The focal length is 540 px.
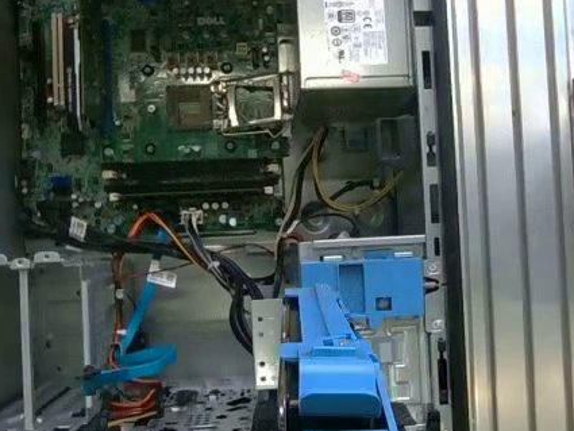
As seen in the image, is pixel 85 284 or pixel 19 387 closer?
pixel 85 284

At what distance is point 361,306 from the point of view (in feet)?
1.175

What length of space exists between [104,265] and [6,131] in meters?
0.153

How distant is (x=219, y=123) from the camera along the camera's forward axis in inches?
20.05

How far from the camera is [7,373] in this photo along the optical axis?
449 millimetres

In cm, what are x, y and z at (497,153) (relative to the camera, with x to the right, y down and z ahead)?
(21.5, -6.3, 54.2)

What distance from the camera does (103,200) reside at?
0.501 meters

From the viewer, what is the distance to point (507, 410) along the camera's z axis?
0.532 meters

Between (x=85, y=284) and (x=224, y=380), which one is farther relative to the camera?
(x=224, y=380)

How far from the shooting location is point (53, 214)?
0.446 m

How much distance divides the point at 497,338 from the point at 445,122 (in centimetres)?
27.5

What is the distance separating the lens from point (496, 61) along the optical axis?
1.788ft

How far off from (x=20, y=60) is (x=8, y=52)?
0.85 inches

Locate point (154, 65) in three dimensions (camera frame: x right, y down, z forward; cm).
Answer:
(-12.6, -14.2, 51.1)

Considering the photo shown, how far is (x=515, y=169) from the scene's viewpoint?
54.2 centimetres

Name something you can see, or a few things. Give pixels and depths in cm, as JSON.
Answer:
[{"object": "disk", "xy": [330, 377], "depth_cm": 12.0}]
